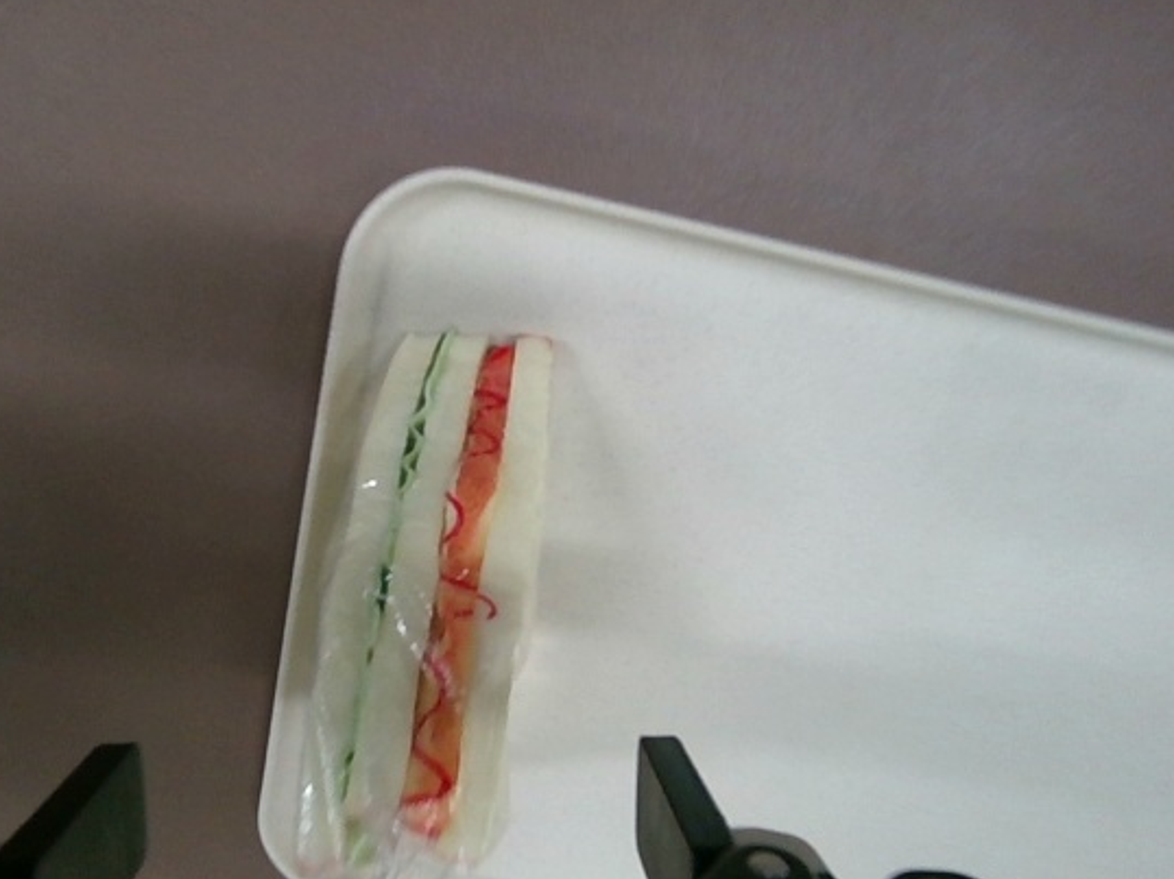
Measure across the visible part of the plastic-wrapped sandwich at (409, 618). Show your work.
Actual size ≈ 5.3 cm
Opposite edges: (320, 608), (526, 632)
Apparent size = √((526 − 320)² + (632 − 608)²) = 207 px
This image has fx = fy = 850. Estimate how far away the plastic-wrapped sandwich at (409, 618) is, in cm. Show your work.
Depth = focal length × actual size ÷ apparent size = 850 × 5.3 ÷ 207 = 21.8 cm
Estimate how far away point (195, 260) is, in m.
0.263
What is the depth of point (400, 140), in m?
0.246
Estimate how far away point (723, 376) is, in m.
0.255
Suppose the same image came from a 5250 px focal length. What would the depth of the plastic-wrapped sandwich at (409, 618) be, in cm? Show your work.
Depth = focal length × actual size ÷ apparent size = 5250 × 5.3 ÷ 207 = 134.4 cm
